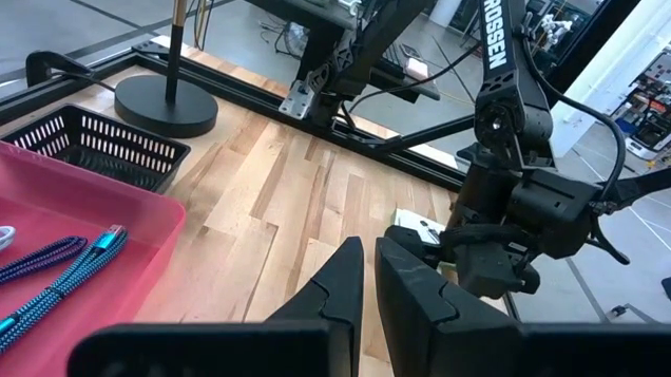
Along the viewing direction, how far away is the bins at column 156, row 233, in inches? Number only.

16.6

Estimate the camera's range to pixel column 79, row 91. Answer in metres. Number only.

0.626

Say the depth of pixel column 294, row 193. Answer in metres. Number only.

0.628

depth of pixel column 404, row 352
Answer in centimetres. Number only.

7.4

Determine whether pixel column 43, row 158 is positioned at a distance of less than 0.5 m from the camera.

yes

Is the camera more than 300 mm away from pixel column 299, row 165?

yes

